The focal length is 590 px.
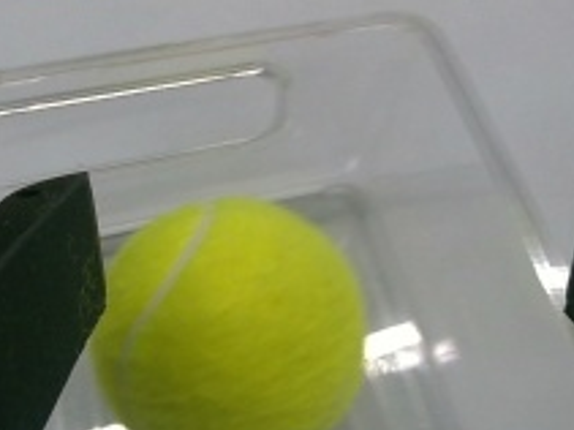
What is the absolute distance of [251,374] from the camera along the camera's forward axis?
119 millimetres

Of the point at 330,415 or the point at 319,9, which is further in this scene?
the point at 319,9

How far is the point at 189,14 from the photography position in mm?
252

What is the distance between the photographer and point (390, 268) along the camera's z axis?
19.9cm

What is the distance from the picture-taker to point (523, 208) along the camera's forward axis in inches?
8.53

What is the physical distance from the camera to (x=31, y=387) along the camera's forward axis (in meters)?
0.08

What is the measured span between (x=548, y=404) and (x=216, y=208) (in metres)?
0.12

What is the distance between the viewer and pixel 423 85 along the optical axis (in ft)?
0.80

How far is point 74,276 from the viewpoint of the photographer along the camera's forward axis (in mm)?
91

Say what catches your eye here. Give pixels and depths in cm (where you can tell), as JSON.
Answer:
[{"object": "ball", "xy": [232, 338], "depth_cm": 11.7}, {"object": "tray", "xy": [110, 110]}]

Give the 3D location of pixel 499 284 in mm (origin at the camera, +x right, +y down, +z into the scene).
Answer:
(73, 24, 200)

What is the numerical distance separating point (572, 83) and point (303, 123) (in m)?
0.12

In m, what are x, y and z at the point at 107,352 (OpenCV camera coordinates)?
(-0.038, 0.029, 0.124)

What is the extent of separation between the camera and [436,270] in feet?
0.66

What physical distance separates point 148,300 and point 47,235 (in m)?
0.04

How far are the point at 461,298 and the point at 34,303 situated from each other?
0.492 ft

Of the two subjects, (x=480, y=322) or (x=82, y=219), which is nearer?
(x=82, y=219)

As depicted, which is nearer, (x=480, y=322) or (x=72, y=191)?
(x=72, y=191)
